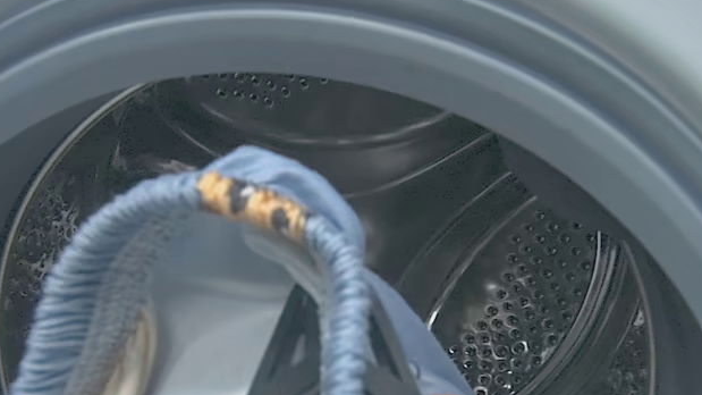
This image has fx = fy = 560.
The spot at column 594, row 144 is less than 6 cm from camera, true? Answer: No
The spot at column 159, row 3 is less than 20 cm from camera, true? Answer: Yes
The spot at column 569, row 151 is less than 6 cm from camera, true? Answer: No
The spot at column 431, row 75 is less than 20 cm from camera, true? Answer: Yes
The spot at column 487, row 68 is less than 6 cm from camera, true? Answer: No
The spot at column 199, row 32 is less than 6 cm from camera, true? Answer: No
